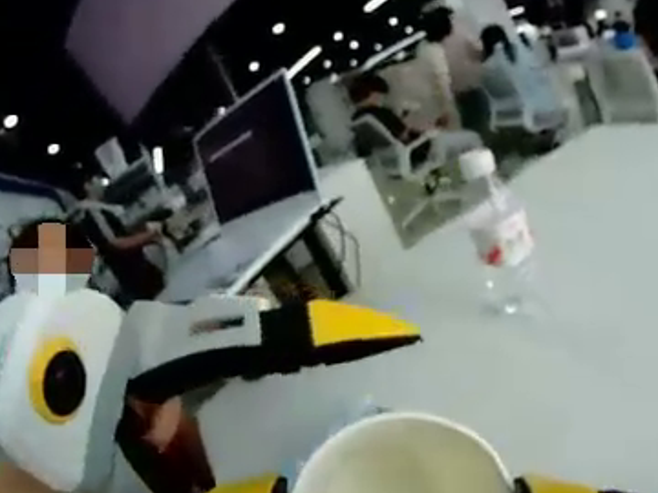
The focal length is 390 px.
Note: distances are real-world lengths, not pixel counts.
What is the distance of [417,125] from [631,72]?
1.578 metres

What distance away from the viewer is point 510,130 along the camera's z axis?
8.517ft

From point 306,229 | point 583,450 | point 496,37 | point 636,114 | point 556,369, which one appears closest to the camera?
point 583,450

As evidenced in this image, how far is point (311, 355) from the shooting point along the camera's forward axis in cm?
14.9

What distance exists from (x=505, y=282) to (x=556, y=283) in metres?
0.076

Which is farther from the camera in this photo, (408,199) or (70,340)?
(408,199)

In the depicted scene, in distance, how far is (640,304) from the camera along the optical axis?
282 millimetres

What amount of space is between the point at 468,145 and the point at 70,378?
9.778 ft

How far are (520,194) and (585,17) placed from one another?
9.829ft

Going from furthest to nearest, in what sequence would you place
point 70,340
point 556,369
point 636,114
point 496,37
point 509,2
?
point 509,2
point 496,37
point 636,114
point 556,369
point 70,340

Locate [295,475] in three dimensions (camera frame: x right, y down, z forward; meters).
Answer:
(-0.040, 0.212, 0.319)

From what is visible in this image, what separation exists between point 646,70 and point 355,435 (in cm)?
226.0

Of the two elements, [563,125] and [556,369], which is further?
[563,125]

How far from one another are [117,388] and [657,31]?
2.681m

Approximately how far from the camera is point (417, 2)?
162.15 inches

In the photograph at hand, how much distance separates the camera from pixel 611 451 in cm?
18.2

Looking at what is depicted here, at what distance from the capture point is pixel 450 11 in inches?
115.53

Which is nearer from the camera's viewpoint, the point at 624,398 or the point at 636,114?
the point at 624,398

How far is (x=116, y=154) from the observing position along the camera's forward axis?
360.9cm

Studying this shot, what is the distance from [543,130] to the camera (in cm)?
246.4

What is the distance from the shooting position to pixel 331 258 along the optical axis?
34.63 inches

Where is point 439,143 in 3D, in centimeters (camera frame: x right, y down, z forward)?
(77.0, -77.1, 267.6)

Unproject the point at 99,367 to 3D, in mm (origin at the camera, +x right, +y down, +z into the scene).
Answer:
(-84, 38, 116)
